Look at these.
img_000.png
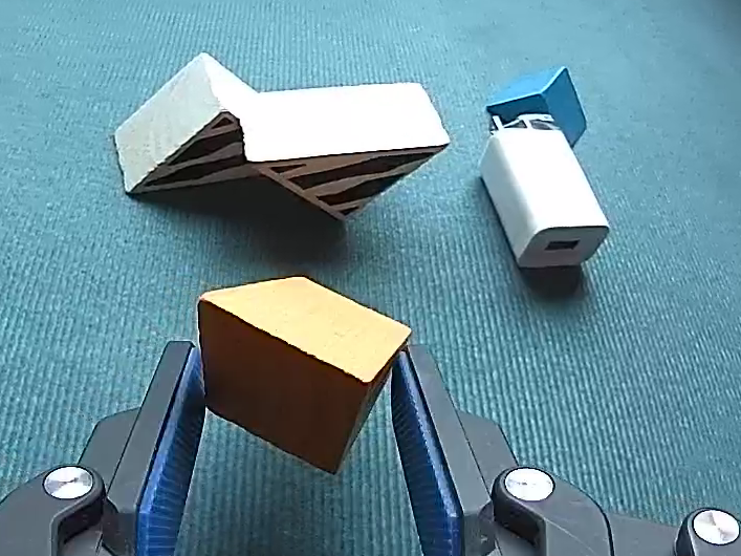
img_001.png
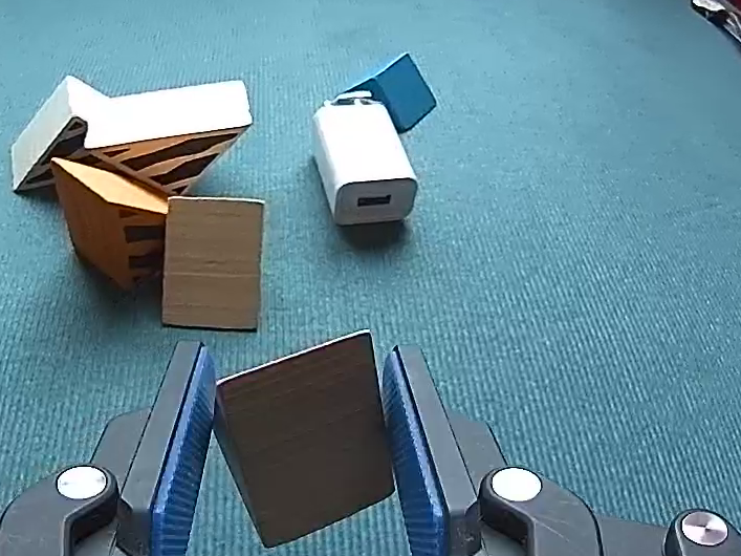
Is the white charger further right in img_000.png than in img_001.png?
Yes

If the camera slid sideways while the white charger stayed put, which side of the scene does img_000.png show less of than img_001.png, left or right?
Right

